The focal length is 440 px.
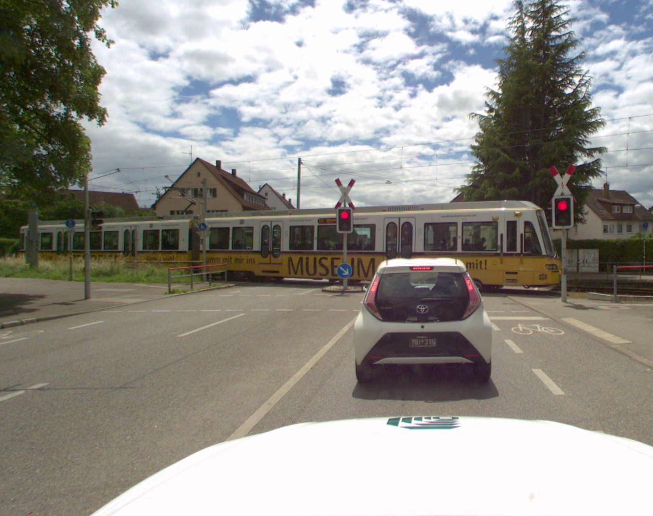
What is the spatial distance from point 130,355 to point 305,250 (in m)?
14.7

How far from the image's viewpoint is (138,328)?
1023 centimetres

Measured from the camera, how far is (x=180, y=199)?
192 ft

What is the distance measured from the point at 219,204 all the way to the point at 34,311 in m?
45.2

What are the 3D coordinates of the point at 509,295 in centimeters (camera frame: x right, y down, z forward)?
(664, 135, 1498)

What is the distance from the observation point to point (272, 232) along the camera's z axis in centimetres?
2307

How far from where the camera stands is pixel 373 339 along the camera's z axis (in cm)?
499

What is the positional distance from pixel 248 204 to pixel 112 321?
49617mm

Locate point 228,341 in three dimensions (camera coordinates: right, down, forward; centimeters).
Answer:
(-161, 142, 824)

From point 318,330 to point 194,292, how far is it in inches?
445

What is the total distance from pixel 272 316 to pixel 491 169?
1997cm

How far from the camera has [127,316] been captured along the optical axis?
1249 cm

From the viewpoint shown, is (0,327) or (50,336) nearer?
(50,336)

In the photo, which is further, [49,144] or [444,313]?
[49,144]

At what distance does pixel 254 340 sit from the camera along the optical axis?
8.21 metres

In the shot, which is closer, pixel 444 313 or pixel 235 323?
pixel 444 313

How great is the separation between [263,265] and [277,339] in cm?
1561

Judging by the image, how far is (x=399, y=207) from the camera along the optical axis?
19427mm

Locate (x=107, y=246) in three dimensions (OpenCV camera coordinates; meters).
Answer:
(-13.48, -0.76, 31.73)

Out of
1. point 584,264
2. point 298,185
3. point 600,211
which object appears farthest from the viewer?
point 600,211

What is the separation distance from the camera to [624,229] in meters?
51.8

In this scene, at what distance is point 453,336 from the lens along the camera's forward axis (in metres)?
4.82

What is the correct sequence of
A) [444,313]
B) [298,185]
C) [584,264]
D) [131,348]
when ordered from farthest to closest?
[298,185], [584,264], [131,348], [444,313]
